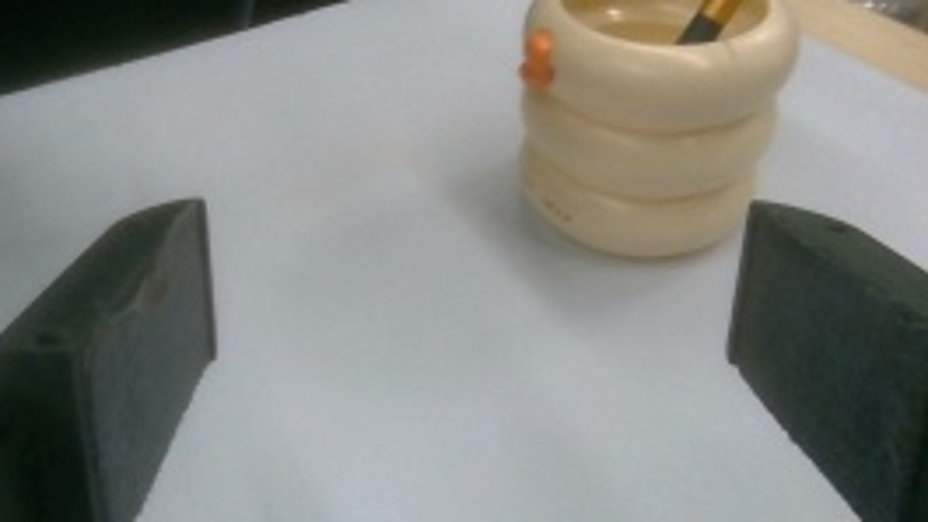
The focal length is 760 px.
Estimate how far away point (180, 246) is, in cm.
9.1
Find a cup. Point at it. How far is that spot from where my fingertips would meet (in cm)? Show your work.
Where the fingertips would meet: at (462, 237), depth ≈ 11.2 cm
Cup: at (646, 110), depth ≈ 27.1 cm
Forward = object depth - fingertip depth = 27.1 - 11.2 = 15.9 cm
Right of the fingertips ≈ 7.8 cm
Down from the fingertips ≈ -3.6 cm
Total distance = √(forward² + right² + down²) = √(15.9² + 7.8² + (-3.6)²) = 18.1 cm
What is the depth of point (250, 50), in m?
0.483
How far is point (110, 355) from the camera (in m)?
0.070
